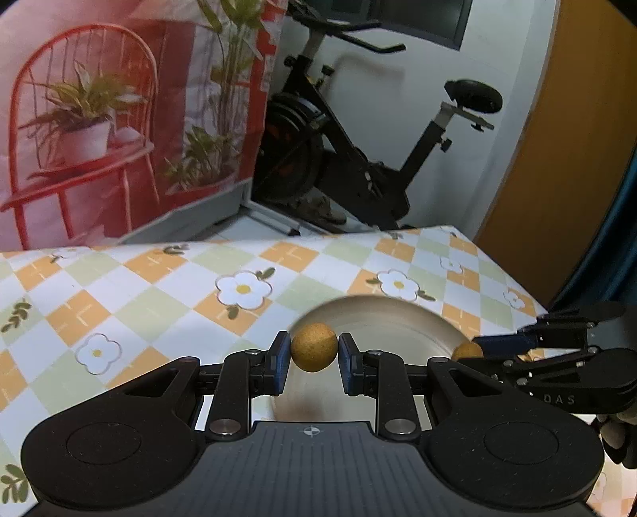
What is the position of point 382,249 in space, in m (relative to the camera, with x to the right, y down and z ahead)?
(0.099, -0.027, 0.407)

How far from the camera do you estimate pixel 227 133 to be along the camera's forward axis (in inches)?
36.49

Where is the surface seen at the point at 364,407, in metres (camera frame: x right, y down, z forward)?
(0.040, 0.106, 0.210)

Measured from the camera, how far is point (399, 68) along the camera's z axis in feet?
3.395

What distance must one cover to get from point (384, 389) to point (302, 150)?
3.855 ft

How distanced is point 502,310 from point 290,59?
3.701 feet

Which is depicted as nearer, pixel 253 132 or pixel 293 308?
pixel 293 308

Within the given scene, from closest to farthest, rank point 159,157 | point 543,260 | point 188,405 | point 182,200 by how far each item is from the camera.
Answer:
point 188,405
point 543,260
point 159,157
point 182,200

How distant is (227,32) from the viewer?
0.665 meters

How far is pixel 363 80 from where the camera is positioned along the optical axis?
113.5 cm

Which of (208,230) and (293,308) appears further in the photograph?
(208,230)

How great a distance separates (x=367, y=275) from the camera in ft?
1.158

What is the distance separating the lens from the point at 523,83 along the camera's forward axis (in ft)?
2.624

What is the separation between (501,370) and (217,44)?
0.978 m

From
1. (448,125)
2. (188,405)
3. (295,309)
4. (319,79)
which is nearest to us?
(188,405)

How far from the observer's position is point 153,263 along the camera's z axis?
29.3 centimetres

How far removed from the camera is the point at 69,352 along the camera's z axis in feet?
0.598

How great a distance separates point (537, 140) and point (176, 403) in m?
0.801

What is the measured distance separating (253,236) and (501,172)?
42.09 inches

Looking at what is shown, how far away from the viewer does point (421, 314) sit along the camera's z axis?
277 millimetres

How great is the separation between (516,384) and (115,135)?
0.836 m

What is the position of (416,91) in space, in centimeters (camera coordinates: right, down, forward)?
(44.4, -75.7, 105.2)

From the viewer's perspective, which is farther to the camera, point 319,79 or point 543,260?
point 319,79
